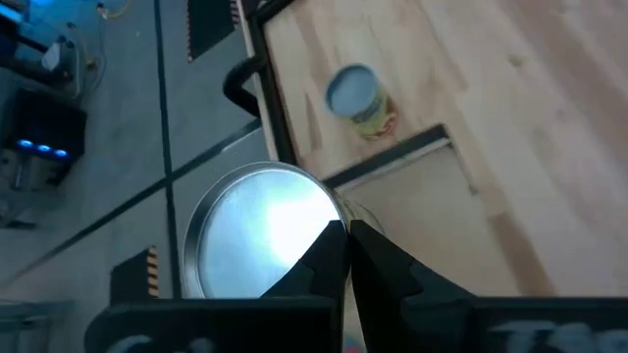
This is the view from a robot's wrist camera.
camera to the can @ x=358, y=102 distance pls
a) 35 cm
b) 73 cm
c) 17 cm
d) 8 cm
a
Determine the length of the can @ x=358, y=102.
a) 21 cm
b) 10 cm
b
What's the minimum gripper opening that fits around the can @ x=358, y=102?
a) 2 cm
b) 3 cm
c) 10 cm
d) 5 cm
d
